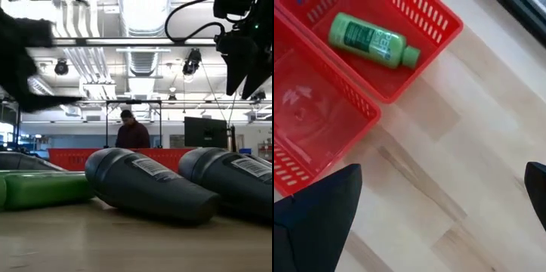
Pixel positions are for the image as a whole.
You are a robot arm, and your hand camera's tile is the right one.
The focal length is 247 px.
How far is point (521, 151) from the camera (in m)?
0.29
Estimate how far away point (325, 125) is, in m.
0.27
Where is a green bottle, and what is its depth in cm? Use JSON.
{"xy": [371, 38], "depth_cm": 25.9}
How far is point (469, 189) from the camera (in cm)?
28.2
